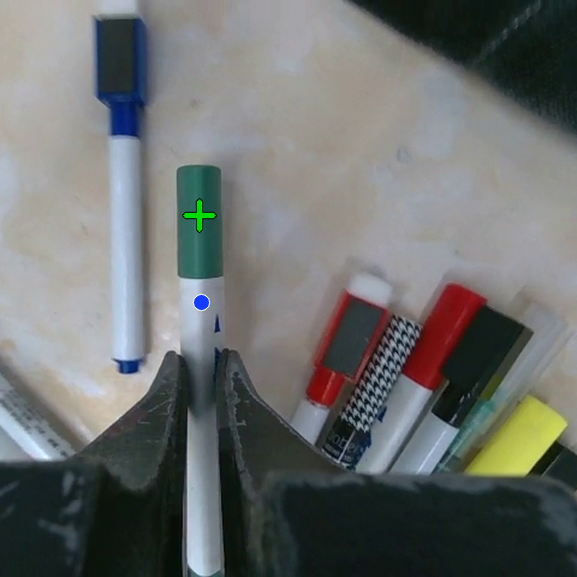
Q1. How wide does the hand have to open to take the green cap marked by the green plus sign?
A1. Approx. 1.2 centimetres

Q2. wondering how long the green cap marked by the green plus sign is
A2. Approx. 3.0 centimetres

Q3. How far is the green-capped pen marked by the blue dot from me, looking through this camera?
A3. Approx. 14.0 centimetres

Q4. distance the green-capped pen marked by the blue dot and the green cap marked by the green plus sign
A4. Approx. 2.3 centimetres

